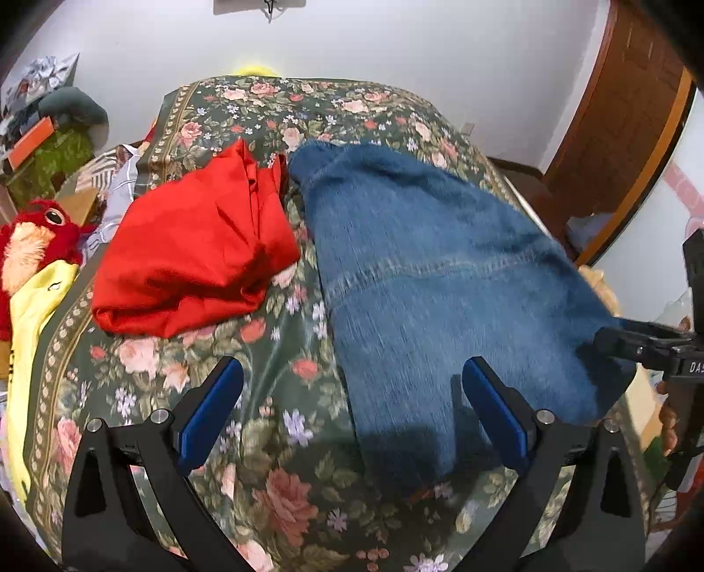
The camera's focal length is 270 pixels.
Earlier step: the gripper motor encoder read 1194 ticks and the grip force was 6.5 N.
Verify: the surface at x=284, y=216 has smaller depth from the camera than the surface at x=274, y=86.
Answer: yep
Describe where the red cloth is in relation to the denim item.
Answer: The red cloth is next to the denim item, on its left.
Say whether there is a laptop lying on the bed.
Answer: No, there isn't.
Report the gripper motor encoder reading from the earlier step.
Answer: The gripper motor encoder read 1194 ticks.
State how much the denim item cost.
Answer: The photo can't show what the denim item cost, so I can't tell.
